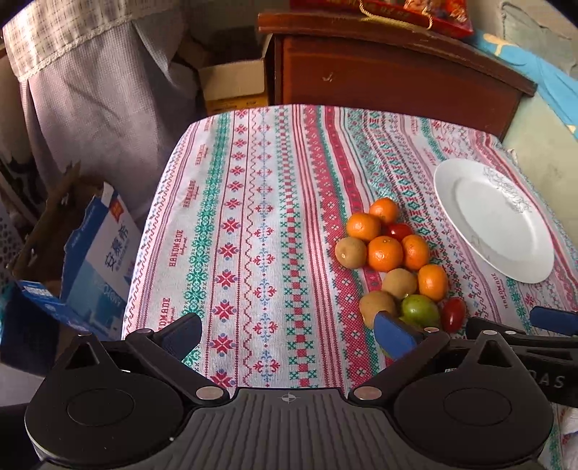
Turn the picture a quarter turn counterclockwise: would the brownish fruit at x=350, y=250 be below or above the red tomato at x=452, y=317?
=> below
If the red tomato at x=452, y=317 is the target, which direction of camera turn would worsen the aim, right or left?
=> left
